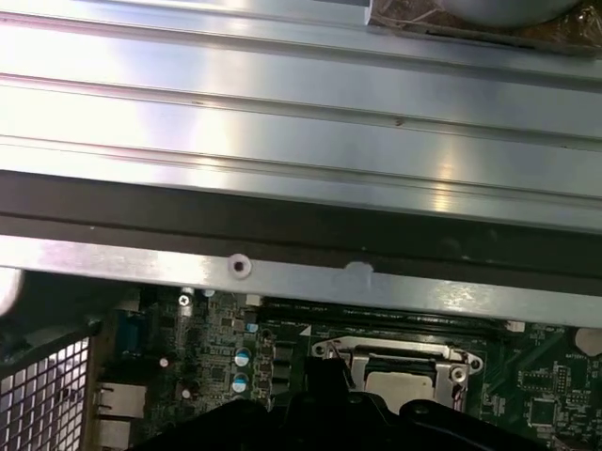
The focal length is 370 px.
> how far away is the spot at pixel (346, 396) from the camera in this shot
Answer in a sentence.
The spot at pixel (346, 396) sits 0.115 m from the camera.
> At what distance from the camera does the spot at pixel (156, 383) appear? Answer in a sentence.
Measured from the camera, the spot at pixel (156, 383) is 0.208 m away.
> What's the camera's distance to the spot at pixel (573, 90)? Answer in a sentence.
From the lens, the spot at pixel (573, 90) is about 0.252 m away.
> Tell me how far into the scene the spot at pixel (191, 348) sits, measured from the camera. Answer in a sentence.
From the lens, the spot at pixel (191, 348) is about 0.219 m away.
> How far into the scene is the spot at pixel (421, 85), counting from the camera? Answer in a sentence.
Along the camera's viewing axis, the spot at pixel (421, 85) is 0.250 m out.
